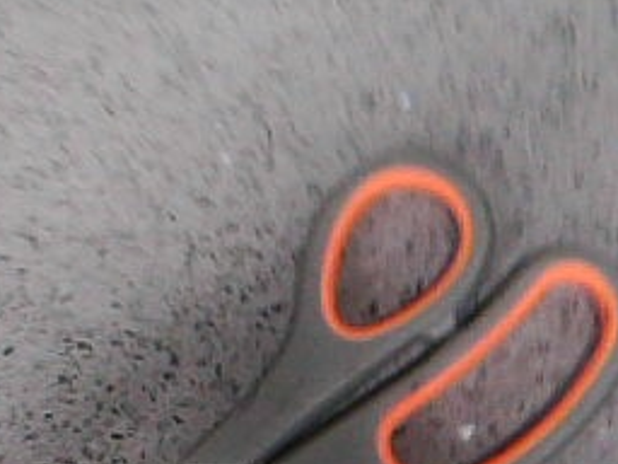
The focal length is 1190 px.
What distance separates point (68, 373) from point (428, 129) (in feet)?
0.345

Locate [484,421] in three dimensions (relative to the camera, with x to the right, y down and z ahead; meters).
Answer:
(0.040, 0.044, 0.274)

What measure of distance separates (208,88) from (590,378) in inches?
4.55

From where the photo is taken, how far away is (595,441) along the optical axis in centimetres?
27.1

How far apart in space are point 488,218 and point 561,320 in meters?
0.029

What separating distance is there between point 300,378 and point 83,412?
2.10 inches

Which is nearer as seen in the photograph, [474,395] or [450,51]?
[474,395]

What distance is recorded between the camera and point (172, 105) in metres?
0.297

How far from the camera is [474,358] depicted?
0.269 meters

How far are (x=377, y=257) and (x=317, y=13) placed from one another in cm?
6.5

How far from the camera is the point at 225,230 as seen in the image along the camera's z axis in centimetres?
28.9

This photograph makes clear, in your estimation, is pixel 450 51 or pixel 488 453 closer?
pixel 488 453

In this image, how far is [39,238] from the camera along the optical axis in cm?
29.0

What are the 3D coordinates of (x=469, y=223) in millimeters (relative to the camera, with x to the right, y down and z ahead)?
(37, -2, 275)

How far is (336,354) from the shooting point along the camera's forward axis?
269 mm

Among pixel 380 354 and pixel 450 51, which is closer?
pixel 380 354

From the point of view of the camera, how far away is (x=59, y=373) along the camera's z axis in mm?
282

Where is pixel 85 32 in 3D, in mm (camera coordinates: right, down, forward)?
(-57, -51, 303)

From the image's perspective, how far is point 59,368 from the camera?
282mm

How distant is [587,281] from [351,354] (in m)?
0.056

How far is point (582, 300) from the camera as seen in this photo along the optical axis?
0.280 metres
